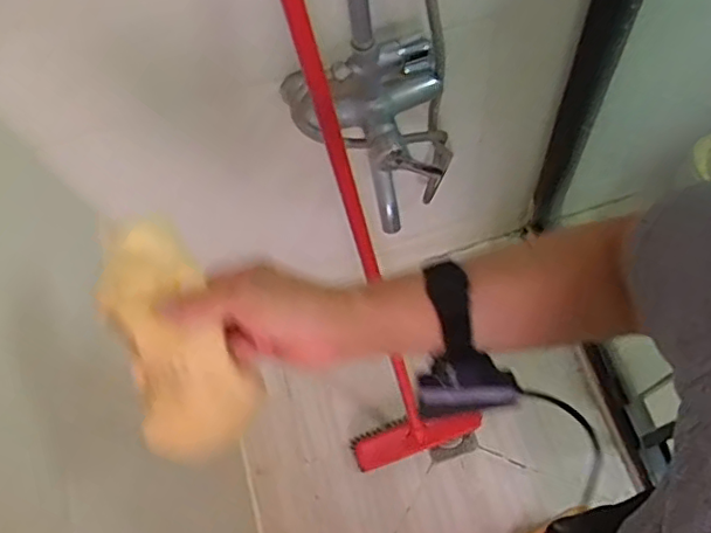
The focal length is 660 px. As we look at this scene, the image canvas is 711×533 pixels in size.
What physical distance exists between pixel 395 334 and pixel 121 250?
19.3 cm

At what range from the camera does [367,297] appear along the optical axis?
1.444 feet

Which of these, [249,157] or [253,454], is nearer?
[249,157]

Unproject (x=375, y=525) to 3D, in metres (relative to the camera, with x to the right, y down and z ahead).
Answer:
(0.041, 0.516, 1.314)

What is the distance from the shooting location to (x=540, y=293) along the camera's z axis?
1.409 ft

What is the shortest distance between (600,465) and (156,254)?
110.9 cm

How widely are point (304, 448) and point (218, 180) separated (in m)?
0.625

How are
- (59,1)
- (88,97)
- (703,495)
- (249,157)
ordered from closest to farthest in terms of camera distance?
(703,495) < (59,1) < (88,97) < (249,157)

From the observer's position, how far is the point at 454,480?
1322 millimetres

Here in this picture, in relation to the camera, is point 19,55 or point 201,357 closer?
point 201,357

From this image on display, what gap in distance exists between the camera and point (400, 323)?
44.0 cm

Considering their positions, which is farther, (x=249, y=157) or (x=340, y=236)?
(x=340, y=236)

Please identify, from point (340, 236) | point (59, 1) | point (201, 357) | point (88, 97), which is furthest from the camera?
point (340, 236)

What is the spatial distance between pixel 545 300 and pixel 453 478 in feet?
3.220

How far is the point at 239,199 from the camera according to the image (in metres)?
1.025

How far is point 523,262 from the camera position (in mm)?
426

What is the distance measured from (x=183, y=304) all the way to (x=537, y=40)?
699 mm

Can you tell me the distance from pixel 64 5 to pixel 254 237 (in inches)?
18.26

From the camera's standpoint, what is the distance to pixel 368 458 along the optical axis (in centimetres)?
134.9

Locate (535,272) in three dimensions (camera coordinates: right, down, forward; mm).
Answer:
(117, 4, 425)

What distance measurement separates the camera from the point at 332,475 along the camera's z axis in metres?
1.341

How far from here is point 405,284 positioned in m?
0.443

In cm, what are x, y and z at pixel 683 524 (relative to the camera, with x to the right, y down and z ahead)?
(13.6, 10.7, 26.6)
